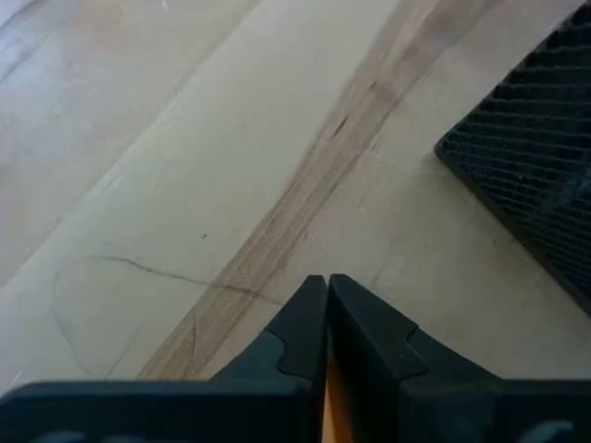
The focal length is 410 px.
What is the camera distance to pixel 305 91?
0.472ft

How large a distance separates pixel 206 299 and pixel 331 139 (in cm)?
6.9

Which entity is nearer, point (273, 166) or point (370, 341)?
point (370, 341)

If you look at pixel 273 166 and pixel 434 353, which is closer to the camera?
pixel 434 353

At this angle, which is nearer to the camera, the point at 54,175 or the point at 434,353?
the point at 434,353

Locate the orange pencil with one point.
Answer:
(331, 404)

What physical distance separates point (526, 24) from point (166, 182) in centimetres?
14.1

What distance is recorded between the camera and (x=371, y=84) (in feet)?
0.475

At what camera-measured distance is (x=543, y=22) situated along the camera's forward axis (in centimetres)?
15.0

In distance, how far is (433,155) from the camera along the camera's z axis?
144 mm

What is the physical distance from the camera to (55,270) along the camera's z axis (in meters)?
0.136

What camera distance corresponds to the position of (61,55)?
143 millimetres

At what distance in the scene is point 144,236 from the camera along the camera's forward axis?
0.452 ft

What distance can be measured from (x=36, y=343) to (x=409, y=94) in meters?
0.152

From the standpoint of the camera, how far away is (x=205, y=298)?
0.137m

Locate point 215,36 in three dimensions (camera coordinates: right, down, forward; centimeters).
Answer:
(-2.8, -6.5, 14.5)

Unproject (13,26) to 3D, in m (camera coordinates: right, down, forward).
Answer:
(-0.099, -0.069, 0.143)

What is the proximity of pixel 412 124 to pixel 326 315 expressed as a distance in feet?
0.288
